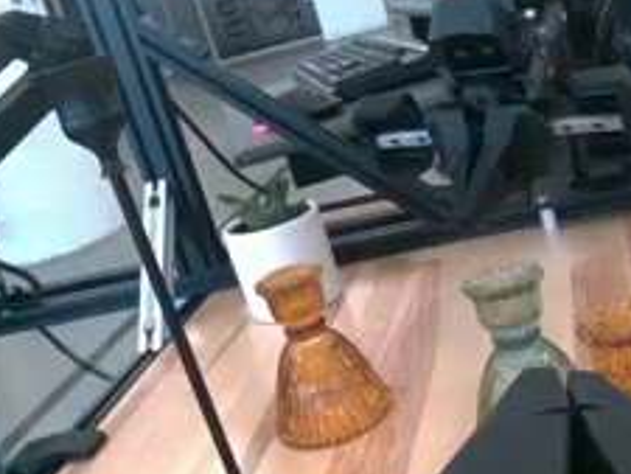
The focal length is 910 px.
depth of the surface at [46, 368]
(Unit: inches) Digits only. 30.7
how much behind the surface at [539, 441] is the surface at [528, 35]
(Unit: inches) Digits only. 19.1
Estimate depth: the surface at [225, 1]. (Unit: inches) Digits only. 157.6
